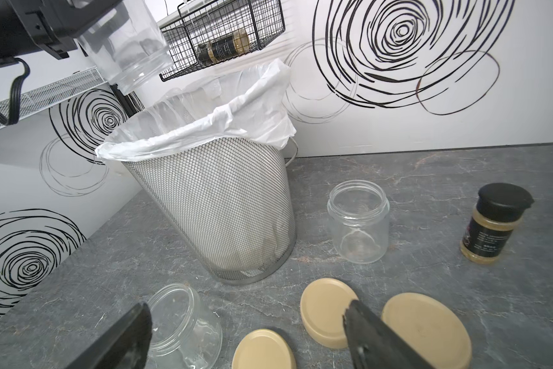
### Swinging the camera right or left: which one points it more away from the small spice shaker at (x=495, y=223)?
left

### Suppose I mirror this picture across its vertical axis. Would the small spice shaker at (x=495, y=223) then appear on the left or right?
left

